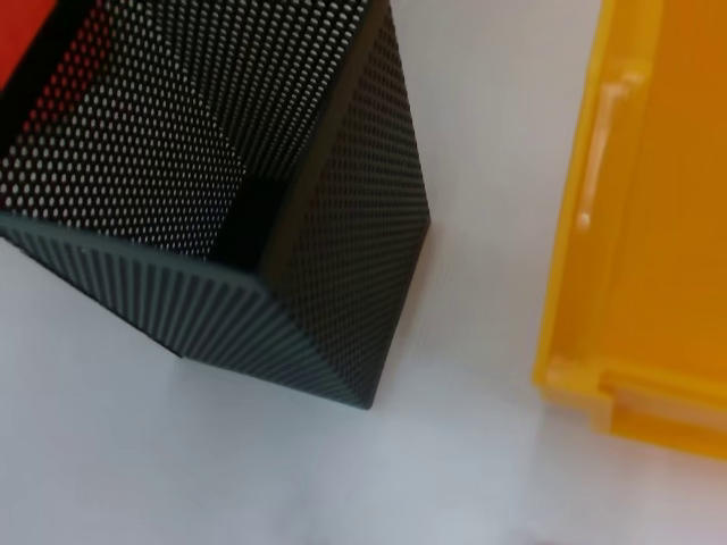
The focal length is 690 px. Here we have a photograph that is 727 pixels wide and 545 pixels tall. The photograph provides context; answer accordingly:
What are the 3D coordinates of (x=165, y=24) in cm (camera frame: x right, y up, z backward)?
(-5.3, 6.4, -17.8)

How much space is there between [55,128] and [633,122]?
0.409 feet

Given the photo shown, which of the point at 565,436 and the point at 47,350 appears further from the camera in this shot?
the point at 47,350

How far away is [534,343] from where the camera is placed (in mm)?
214

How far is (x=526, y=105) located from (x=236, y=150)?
4.15 inches

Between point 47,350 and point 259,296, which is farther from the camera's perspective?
point 47,350

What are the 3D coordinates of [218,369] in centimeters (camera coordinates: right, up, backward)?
(-5.1, -3.2, -23.0)

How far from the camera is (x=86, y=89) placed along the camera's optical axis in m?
0.166

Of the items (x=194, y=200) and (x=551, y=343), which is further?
(x=194, y=200)

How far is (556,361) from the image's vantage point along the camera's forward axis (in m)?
0.145

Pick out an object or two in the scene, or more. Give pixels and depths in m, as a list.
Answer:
- pen holder (227, 226): 0.242 m

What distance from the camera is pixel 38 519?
0.219 metres

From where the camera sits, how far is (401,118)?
17.5cm

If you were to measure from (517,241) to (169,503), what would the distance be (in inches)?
5.46

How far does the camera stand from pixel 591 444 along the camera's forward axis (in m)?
0.199

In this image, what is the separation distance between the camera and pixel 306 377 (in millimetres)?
195

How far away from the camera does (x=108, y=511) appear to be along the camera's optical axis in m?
0.216

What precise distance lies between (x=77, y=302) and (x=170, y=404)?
2.25 inches
